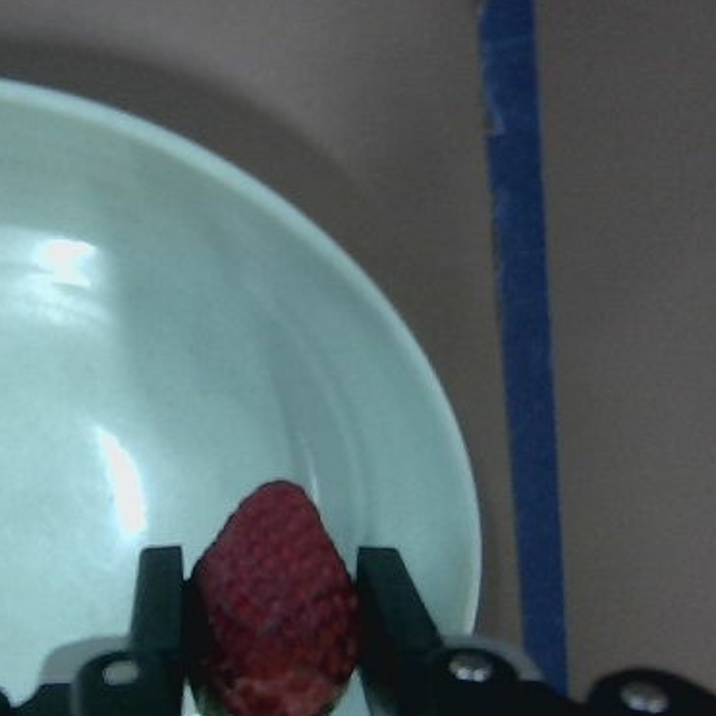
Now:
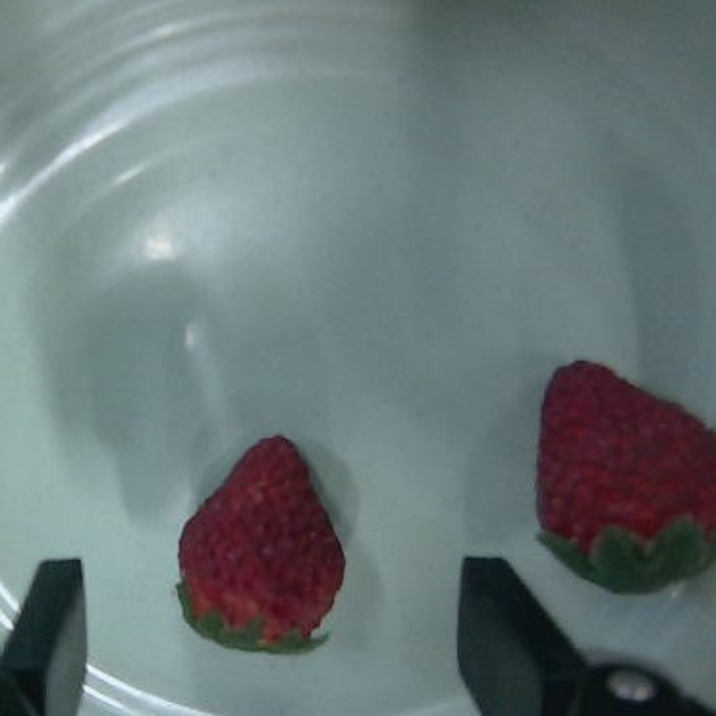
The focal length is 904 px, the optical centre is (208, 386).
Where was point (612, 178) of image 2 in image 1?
[254, 327]
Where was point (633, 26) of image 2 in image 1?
[247, 217]
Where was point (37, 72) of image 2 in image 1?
out of view
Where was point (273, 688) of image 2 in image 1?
out of view
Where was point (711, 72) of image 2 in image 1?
[309, 259]
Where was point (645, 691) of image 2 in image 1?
on the gripper
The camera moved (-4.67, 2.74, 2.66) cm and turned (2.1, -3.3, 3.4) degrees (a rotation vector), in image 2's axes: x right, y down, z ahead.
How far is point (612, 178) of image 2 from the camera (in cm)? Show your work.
In image 1: (254, 327)
Lens distortion: small
Corrected for the turn = (254, 327) rotated by (-2.1, 3.3, -3.4) degrees = (304, 356)
Disparity in x = 304 - 612 = -308 px
Pixels from centre = 304 - 208 = 96 px
Depth = (focal length * move right - pixels from centre * move ahead) / disparity = (904 * (-4.67) - 96 * 2.66) / (-308) = (-4221.68 - 255.36) / (-308) = -4477.04 / (-308) = 14.5 cm
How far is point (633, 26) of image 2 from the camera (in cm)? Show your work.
In image 1: (247, 217)
Lens distortion: small
Corrected for the turn = (247, 217) rotated by (-2.1, 3.3, -3.4) degrees = (290, 247)
Disparity in x = 290 - 633 = -343 px
Pixels from centre = 290 - 208 = 82 px
Depth = (focal length * move right - pixels from centre * move ahead) / disparity = (904 * (-4.67) - 82 * 2.66) / (-343) = (-4221.68 - 218.12) / (-343) = -4439.8 / (-343) = 12.9 cm
